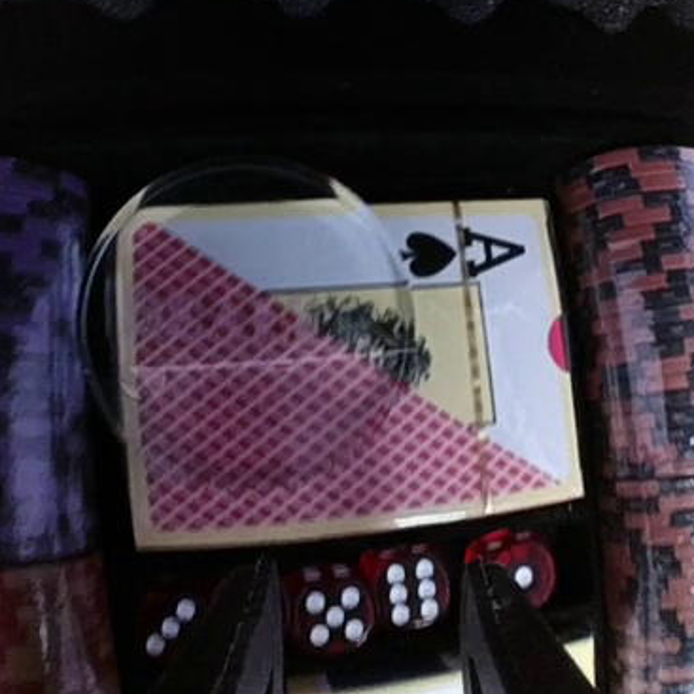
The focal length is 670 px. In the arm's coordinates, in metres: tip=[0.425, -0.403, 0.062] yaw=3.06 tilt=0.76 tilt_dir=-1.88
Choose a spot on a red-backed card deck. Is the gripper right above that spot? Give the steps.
Red-backed card deck: at (318, 388)
Spot straight below the gripper: (338, 564)
Gap right in the picture ≈ -0.005 m
Gap up in the picture ≈ 0.034 m
Picture right, in the arm's axes = (cos(yaw), sin(yaw)) = (cos(3.06), sin(3.06)) = (-0.997, 0.082)
Picture up, in the arm's axes = (-sin(yaw), cos(yaw)) = (-0.082, -0.997)
Move = gap right * picture right + gap up * picture up = -0.005 * (-0.997, 0.082) + 0.034 * (-0.082, -0.997) = (0.002, -0.034) m
Goal = tip + move = (0.425, -0.403) + (0.002, -0.034) = (0.427, -0.437) m
Length of the move = sqrt(0.002^2 + (-0.034)^2) = 0.034 m
Lined up (within 0.02 m)? 0.034 >= 0.02, so no
